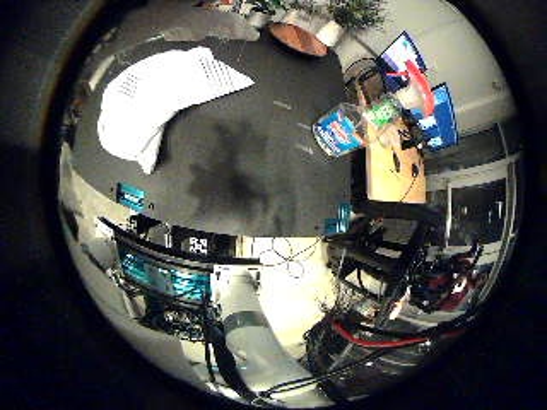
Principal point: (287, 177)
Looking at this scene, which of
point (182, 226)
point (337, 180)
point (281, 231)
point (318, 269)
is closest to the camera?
point (182, 226)

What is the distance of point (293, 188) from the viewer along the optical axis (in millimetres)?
295

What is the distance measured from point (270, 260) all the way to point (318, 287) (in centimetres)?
79.9

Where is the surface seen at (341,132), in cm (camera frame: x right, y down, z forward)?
(11.0, -9.2, 26.3)

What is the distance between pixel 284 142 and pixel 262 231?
0.207m

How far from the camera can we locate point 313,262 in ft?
4.075

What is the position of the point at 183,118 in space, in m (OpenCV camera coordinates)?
(-0.231, -0.120, 0.209)

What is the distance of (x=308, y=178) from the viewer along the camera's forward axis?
0.316 m

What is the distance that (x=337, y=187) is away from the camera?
35.4 cm

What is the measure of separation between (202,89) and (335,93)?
0.446 metres

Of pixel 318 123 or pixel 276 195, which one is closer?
pixel 276 195

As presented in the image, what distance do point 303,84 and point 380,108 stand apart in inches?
11.05

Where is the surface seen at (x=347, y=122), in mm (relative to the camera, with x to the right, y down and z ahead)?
(116, -106, 237)

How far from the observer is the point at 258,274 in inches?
11.54

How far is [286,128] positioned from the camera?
1.019 ft

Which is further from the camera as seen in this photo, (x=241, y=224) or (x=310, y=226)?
(x=310, y=226)

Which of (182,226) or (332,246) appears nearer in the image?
(182,226)

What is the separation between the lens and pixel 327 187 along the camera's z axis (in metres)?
0.338

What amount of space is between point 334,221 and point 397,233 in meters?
1.979

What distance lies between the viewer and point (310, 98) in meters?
0.363

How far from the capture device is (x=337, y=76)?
46.6 cm

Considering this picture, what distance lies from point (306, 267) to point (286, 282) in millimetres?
278

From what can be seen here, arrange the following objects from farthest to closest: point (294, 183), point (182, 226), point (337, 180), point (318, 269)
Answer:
point (318, 269), point (337, 180), point (294, 183), point (182, 226)
